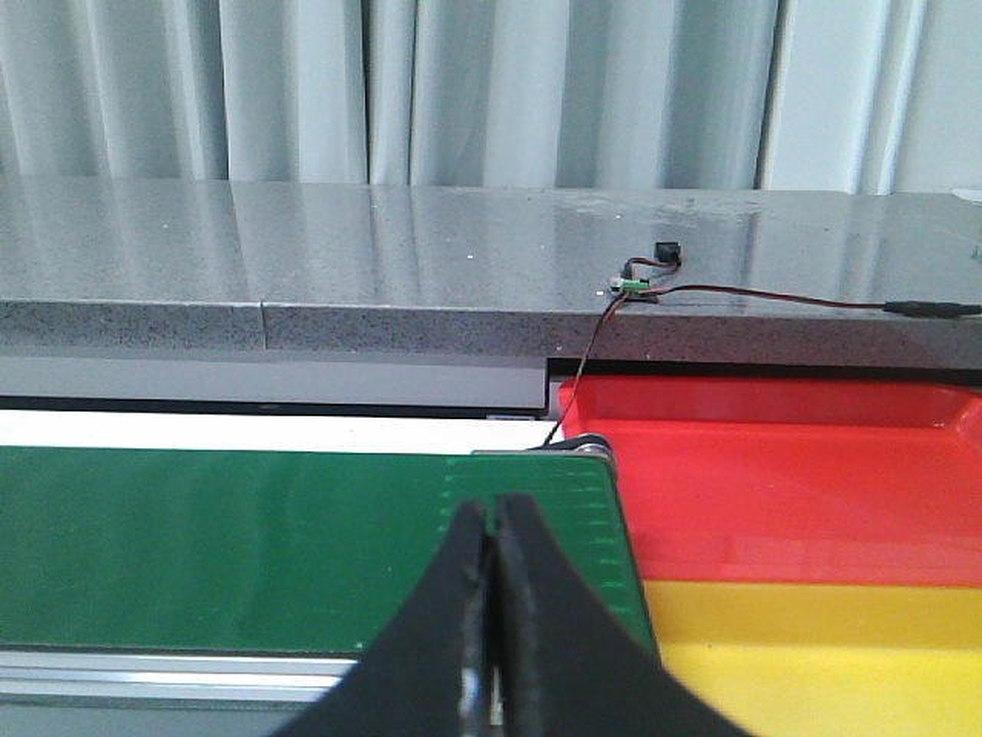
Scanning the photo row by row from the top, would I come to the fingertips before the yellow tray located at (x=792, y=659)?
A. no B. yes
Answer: B
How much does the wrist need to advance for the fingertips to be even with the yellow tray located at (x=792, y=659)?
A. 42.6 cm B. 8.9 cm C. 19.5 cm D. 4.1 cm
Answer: C
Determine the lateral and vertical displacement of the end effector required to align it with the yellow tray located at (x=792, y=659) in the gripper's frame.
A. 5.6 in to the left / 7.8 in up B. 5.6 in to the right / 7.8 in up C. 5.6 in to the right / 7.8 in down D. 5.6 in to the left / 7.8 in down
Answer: C
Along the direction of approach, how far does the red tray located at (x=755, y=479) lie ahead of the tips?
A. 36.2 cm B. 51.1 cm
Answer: A
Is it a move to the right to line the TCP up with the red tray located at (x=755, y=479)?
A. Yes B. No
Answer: A
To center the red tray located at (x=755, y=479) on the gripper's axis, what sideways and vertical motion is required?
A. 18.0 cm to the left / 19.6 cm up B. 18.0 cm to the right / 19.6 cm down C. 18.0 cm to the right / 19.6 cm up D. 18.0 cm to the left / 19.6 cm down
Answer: B
